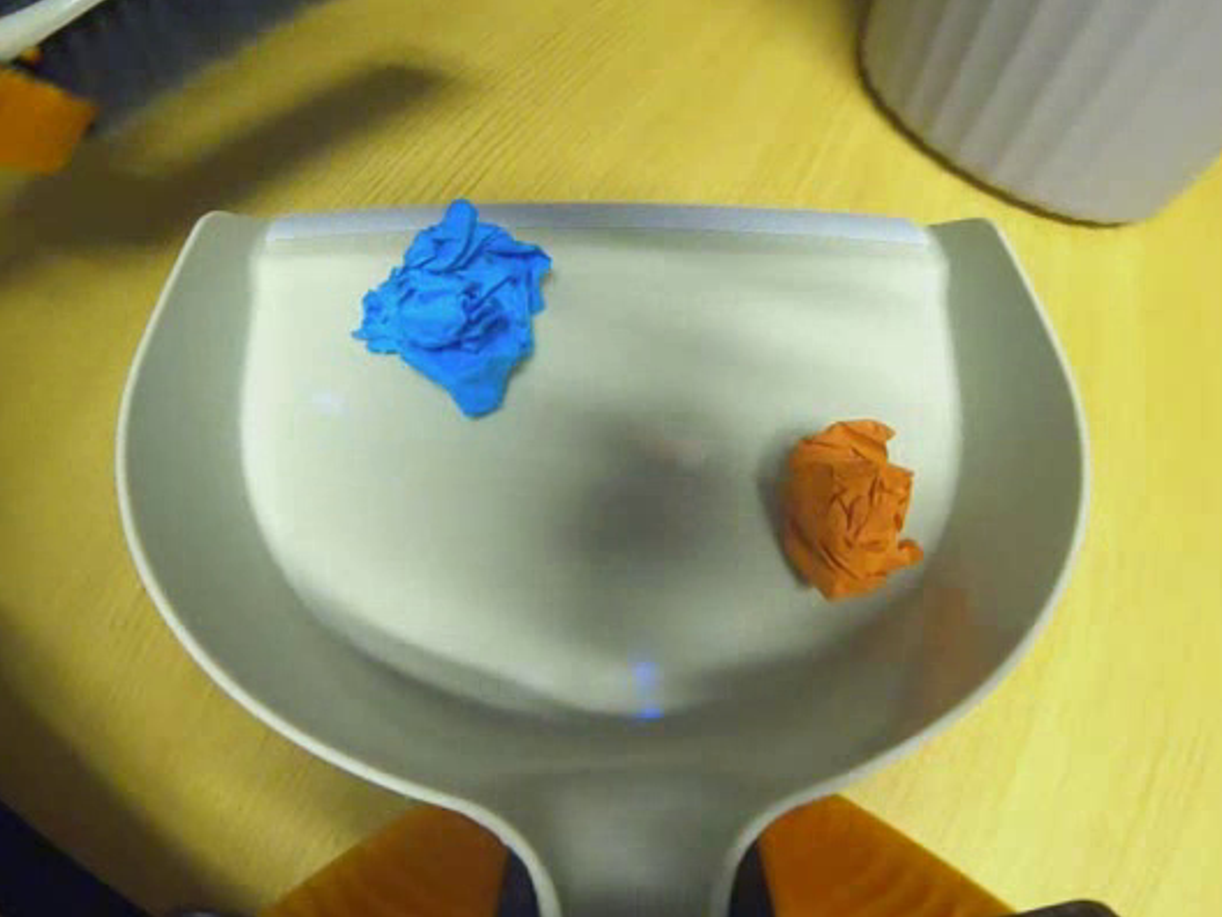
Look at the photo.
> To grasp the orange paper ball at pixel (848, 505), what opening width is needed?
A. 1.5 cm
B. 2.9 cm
B
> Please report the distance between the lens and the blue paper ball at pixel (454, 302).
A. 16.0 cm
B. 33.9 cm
A
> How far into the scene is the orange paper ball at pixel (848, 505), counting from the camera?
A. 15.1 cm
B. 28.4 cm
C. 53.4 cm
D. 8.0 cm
A
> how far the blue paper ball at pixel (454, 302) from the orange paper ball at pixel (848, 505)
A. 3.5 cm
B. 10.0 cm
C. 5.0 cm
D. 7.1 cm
B
